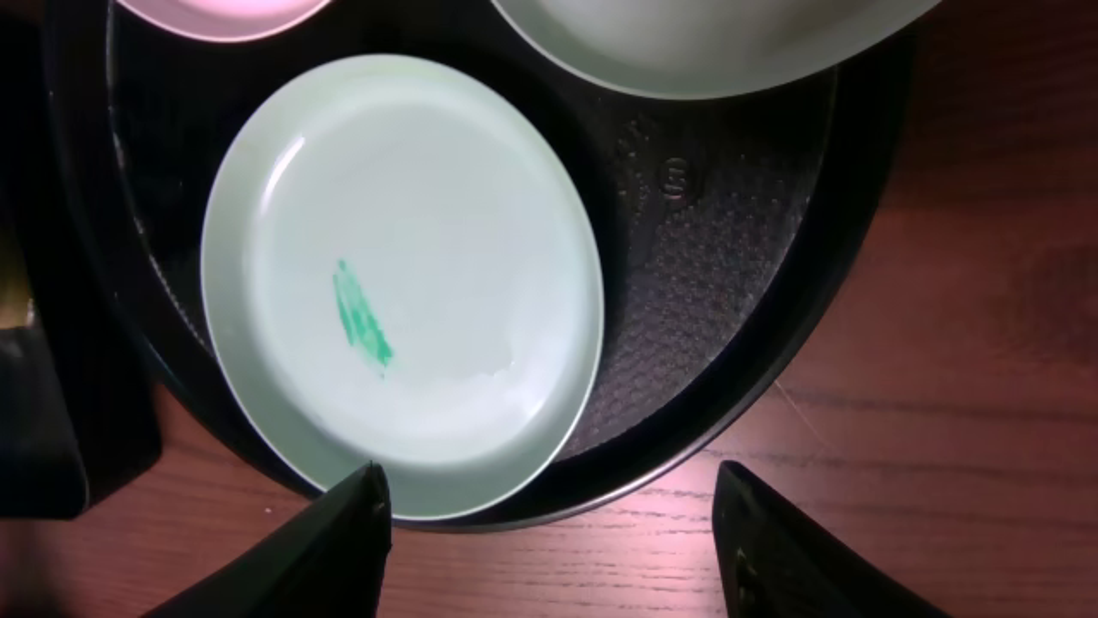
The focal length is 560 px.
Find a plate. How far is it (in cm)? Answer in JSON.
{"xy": [402, 275], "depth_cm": 23.6}
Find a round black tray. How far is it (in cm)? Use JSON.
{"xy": [729, 186], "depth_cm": 19.0}
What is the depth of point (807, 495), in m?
0.203
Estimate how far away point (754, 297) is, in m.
0.194
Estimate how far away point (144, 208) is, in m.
0.280
